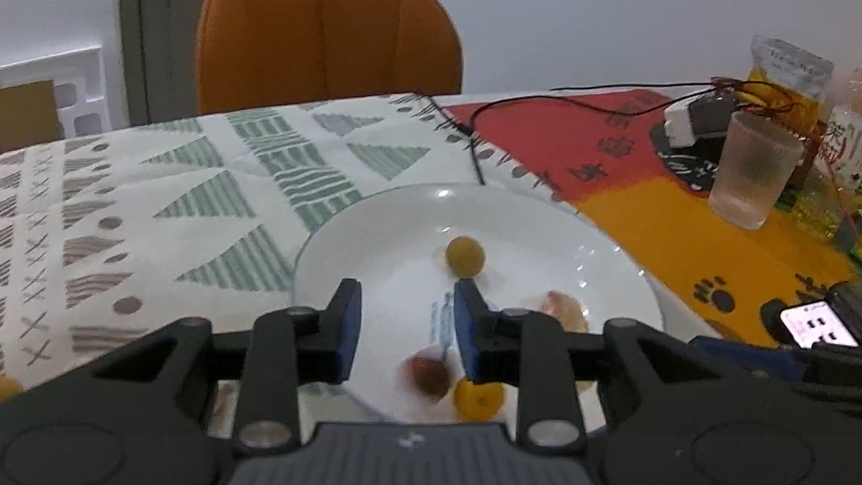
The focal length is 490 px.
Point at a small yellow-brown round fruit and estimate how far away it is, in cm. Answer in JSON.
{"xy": [464, 256], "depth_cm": 29.9}
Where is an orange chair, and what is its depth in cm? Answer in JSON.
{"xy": [325, 30], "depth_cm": 78.4}
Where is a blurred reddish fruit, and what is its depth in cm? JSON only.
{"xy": [424, 376], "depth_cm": 22.8}
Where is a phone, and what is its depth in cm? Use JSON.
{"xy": [818, 323], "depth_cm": 26.6}
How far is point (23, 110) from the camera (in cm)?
119.7
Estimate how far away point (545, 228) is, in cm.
31.9
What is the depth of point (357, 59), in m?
0.817
